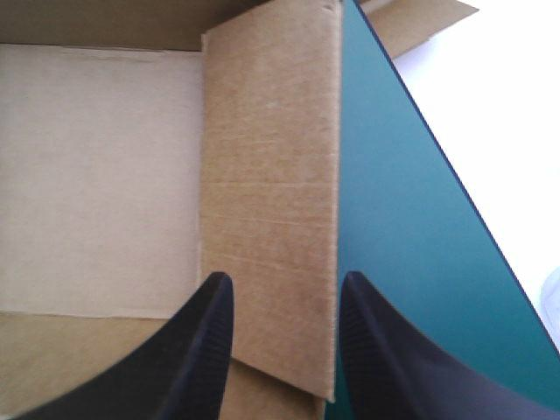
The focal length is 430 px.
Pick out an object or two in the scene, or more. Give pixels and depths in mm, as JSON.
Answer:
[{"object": "tray floor", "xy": [97, 175], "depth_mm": 292}]

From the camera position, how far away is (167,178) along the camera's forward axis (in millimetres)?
292

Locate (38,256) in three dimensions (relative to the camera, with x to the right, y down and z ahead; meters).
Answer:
(-0.159, 0.045, 0.290)

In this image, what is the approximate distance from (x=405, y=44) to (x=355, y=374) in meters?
0.274

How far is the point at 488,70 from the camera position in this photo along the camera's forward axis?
1.191 ft

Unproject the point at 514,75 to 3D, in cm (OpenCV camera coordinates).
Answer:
(19.5, -9.5, 36.2)

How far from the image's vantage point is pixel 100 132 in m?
0.294

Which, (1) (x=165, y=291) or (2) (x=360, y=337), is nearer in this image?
(2) (x=360, y=337)

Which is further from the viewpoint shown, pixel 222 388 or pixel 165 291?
pixel 165 291

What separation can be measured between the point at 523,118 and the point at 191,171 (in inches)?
10.79

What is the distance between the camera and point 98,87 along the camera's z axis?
0.295m

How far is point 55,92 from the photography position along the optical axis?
294 mm

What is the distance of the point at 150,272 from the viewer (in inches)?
11.41

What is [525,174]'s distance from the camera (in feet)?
1.173

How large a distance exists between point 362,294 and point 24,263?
0.874 feet

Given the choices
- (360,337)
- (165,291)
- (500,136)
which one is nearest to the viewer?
(360,337)

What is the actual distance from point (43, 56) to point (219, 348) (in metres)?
0.275

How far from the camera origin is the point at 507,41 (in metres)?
0.363
